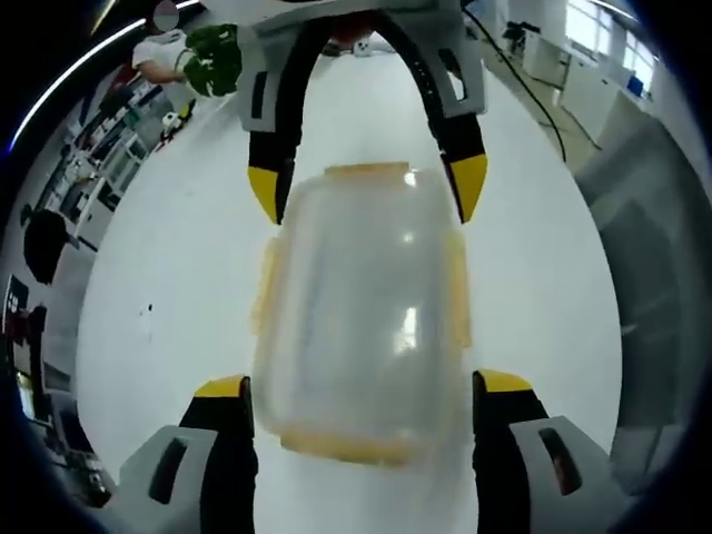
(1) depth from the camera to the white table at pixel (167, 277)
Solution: The estimated depth of the white table at pixel (167, 277) from the camera is 251 millimeters.
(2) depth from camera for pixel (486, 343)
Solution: From the lens, pixel (486, 343) is about 160 millimeters away.
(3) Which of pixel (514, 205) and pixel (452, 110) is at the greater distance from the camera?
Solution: Of pixel (514, 205) and pixel (452, 110), the one farther from the camera is pixel (514, 205).
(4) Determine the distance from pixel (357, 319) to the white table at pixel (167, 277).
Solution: The segment joining pixel (357, 319) and the white table at pixel (167, 277) has a length of 284 millimeters.
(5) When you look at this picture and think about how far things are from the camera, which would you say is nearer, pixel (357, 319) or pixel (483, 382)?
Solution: In the comparison between pixel (357, 319) and pixel (483, 382), the closer to the camera is pixel (483, 382).
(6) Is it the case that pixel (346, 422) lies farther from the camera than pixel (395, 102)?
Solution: no
